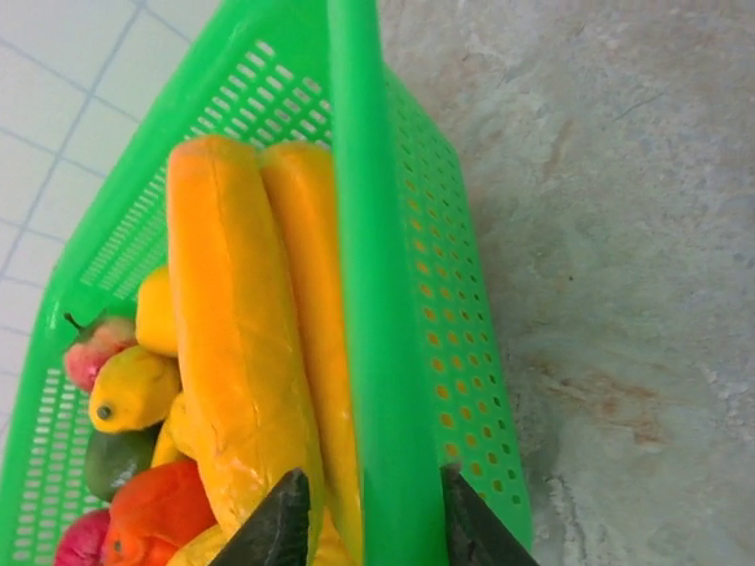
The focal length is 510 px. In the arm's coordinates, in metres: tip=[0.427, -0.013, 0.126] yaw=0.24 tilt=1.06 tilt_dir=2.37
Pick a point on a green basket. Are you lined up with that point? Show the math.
Green basket: pixel (260, 78)
Going straight down, the gripper lands at: (600, 503)
Offset right in the picture ≈ -0.077 m
Offset up in the picture ≈ 0.171 m
Picture right, in the arm's axes = (cos(yaw), sin(yaw)) = (cos(0.24), sin(0.24)) = (0.971, 0.238)
Picture up, in the arm's axes = (-sin(yaw), cos(yaw)) = (-0.238, 0.971)
Move = offset right * picture right + offset up * picture up = -0.077 * (0.971, 0.238) + 0.171 * (-0.238, 0.971) = (-0.115, 0.148) m
Target = tip + move = (0.427, -0.013) + (-0.115, 0.148) = (0.312, 0.135) m
Distance to move = sqrt((-0.115)^2 + 0.148^2) = 0.187 m
Lined up (within 0.02 m)? 0.187 >= 0.02, so no
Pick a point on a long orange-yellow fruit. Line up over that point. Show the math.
Long orange-yellow fruit: pixel (298, 169)
Going straight down, the gripper lands at: (600, 503)
Offset right in the picture ≈ -0.044 m
Offset up in the picture ≈ 0.105 m
Picture right, in the arm's axes = (cos(yaw), sin(yaw)) = (cos(0.24), sin(0.24)) = (0.971, 0.238)
Picture up, in the arm's axes = (-sin(yaw), cos(yaw)) = (-0.238, 0.971)
Move = offset right * picture right + offset up * picture up = -0.044 * (0.971, 0.238) + 0.105 * (-0.238, 0.971) = (-0.068, 0.091) m
Target = tip + move = (0.427, -0.013) + (-0.068, 0.091) = (0.359, 0.078) m
Distance to move = sqrt((-0.068)^2 + 0.091^2) = 0.114 m
Lined up before the move (within 0.02 m)? 0.114 >= 0.02, so no
